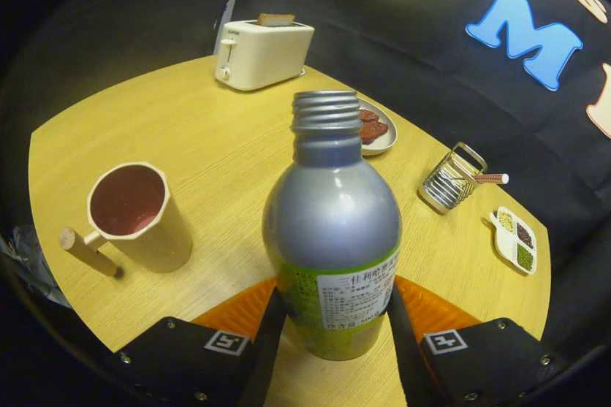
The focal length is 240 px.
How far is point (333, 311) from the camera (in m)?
0.095
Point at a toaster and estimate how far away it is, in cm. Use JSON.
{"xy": [260, 51], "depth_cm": 38.2}
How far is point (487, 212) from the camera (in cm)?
42.5
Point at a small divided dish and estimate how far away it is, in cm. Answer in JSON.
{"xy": [514, 240], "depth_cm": 37.5}
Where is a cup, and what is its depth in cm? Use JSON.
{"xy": [139, 217], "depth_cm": 19.6}
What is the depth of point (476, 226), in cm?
38.9
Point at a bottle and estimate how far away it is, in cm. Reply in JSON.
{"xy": [332, 227], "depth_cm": 8.1}
